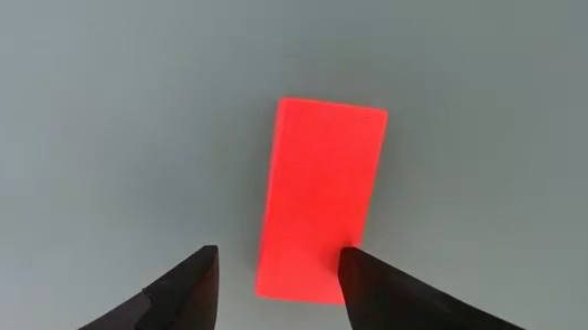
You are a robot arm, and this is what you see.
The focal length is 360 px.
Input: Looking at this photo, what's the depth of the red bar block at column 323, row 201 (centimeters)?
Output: 11.2 centimeters
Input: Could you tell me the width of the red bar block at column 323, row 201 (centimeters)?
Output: 3.2 centimeters
